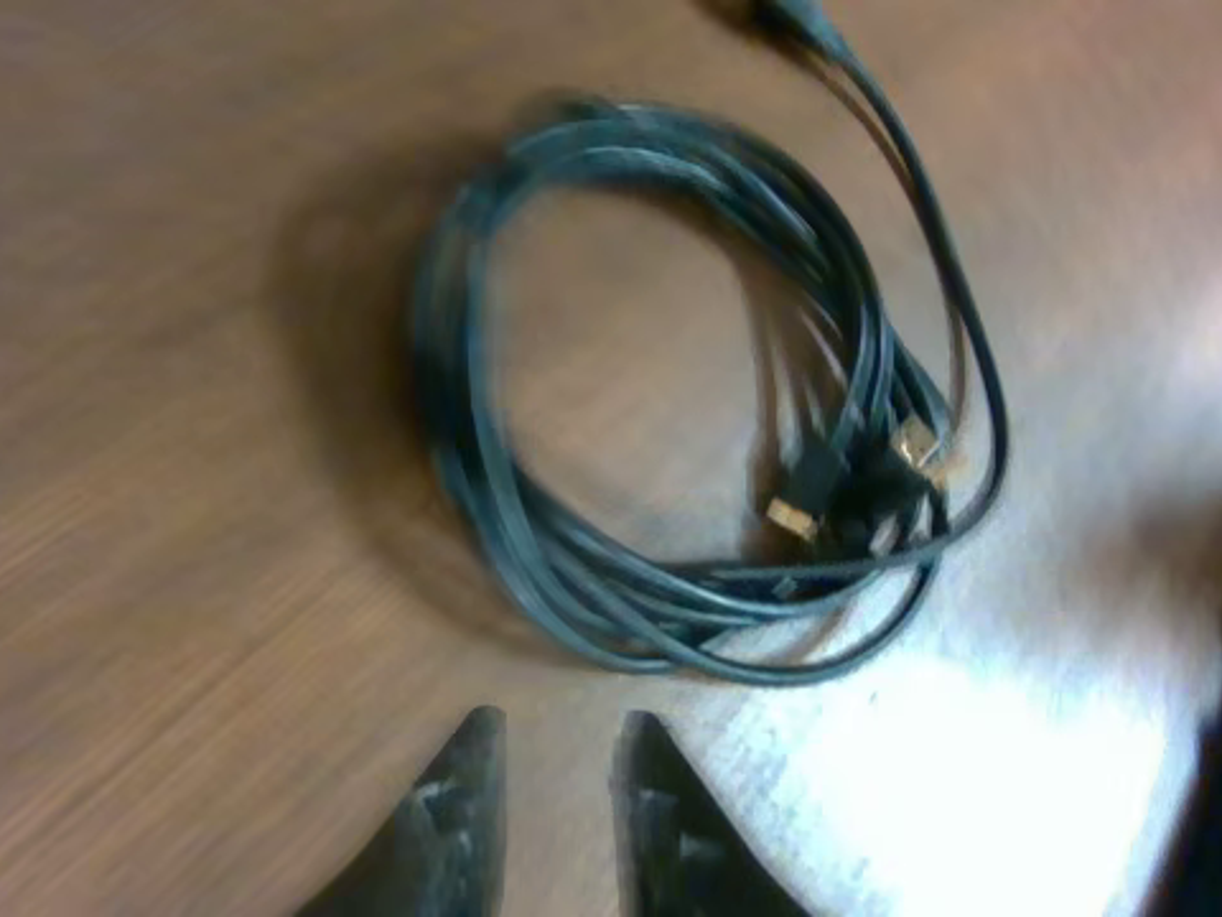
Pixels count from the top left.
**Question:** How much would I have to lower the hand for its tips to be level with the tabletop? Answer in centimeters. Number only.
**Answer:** 10.0

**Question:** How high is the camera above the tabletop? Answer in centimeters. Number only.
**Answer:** 19.3

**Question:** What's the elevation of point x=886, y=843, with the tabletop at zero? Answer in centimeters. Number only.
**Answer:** 0.0

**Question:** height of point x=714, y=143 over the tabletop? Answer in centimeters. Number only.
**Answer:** 1.5

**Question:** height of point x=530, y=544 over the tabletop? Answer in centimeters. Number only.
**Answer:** 1.9

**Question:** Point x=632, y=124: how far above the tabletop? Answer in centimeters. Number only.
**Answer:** 1.5

